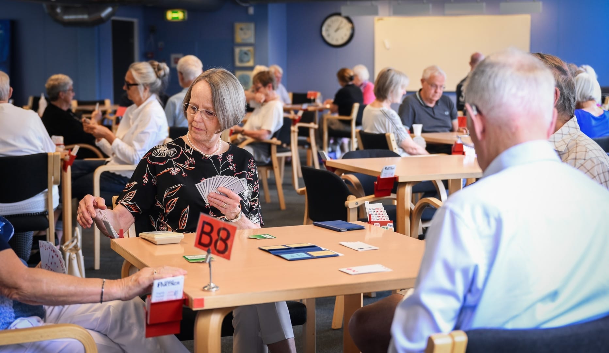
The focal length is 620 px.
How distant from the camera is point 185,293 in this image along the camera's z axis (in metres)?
1.40

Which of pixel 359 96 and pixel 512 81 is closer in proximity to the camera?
pixel 512 81

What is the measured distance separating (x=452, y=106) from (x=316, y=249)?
15.4 ft

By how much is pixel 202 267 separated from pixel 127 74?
3.17 metres

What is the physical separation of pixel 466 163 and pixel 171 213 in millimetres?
2022

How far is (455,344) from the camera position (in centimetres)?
107

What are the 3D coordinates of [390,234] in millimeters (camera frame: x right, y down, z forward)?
(284, 193, 2055)

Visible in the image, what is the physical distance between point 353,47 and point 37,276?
468 inches

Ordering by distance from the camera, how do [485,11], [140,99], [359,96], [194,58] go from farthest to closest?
1. [485,11]
2. [359,96]
3. [194,58]
4. [140,99]

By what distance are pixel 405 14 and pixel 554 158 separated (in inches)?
449

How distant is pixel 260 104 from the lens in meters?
6.42

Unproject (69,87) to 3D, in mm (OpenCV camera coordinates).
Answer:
(-2080, -784, 5477)

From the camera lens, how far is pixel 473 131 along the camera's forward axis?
1.29 meters

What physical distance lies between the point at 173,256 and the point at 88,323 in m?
0.29

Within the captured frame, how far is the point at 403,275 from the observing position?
157 centimetres

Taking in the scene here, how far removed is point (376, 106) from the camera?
5.02 m

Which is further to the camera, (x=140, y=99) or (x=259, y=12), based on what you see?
(x=259, y=12)

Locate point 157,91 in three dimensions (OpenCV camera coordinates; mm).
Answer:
(-1059, -611, 4461)

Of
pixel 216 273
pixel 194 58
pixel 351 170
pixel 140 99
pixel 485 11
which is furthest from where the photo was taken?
pixel 485 11

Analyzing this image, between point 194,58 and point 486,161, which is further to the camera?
point 194,58

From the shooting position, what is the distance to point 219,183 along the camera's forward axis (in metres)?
2.38

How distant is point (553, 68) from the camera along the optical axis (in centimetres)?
238

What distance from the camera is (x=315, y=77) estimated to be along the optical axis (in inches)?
520
